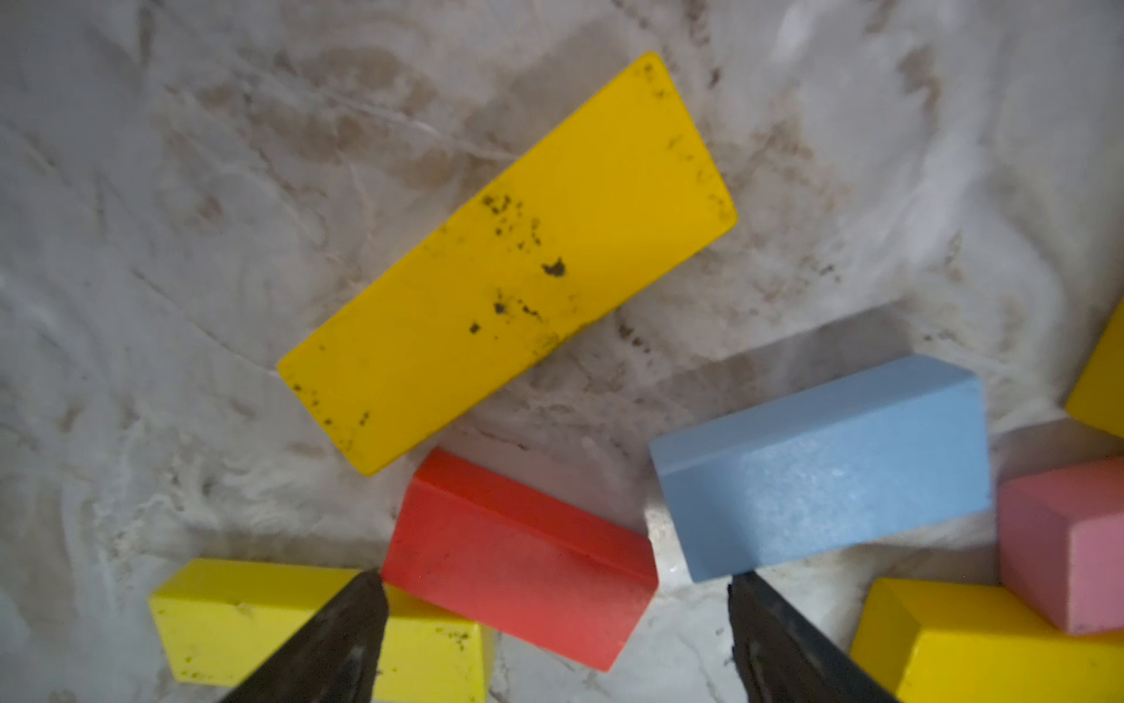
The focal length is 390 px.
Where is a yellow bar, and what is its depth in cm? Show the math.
Position in the image: (610, 201)
Opposite edges: (329, 434), (697, 133)
Span in the image = sqrt((697 - 329)^2 + (434 - 133)^2) = 475 px
Actual span: about 9.1 cm
Depth = focal length * actual span / span in the image = 390 * 9.1 / 475 = 7.5 cm
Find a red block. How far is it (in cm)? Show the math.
Position in the image: (497, 552)
Opposite edges: (401, 511), (642, 614)
Span in the image = sqrt((642 - 401)^2 + (614 - 511)^2) = 262 px
Actual span: about 6.0 cm
Depth = focal length * actual span / span in the image = 390 * 6.0 / 262 = 8.9 cm
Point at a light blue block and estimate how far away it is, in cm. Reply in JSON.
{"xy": [852, 462], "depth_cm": 7.8}
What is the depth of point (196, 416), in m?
0.11
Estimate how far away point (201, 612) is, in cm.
10.4
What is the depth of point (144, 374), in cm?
10.4
